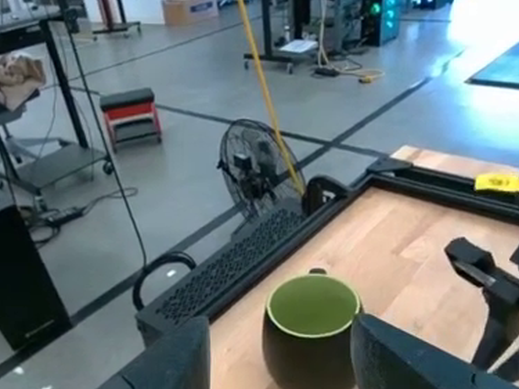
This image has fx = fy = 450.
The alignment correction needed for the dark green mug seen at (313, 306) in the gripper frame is 6.5 centimeters right and 14.9 centimeters down.
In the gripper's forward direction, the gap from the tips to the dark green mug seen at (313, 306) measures 30.3 centimeters.
